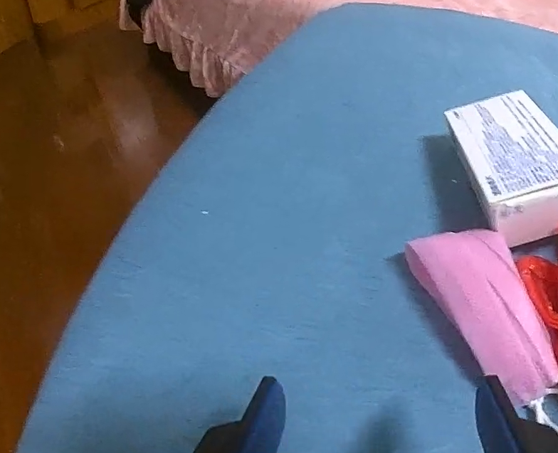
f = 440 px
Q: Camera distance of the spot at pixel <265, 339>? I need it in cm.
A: 19.0 cm
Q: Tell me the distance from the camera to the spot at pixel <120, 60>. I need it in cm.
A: 188.0 cm
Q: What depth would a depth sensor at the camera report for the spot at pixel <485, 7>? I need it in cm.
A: 64.3 cm
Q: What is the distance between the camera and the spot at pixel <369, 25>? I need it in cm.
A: 45.5 cm
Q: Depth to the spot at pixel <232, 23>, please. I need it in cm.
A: 95.5 cm
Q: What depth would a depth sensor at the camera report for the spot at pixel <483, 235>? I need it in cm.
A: 18.5 cm
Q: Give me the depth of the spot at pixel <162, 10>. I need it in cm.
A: 137.3 cm
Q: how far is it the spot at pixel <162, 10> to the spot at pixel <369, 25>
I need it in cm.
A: 118.3 cm
